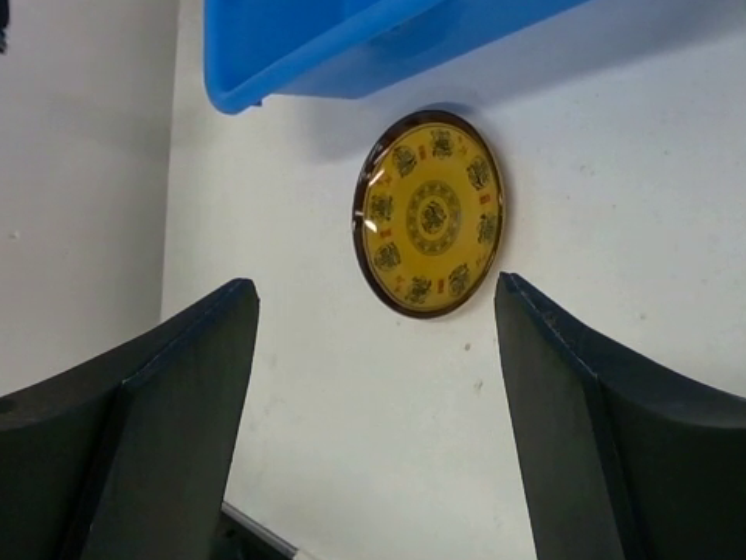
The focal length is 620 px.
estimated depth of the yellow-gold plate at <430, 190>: 46 cm.
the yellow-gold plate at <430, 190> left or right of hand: Right.
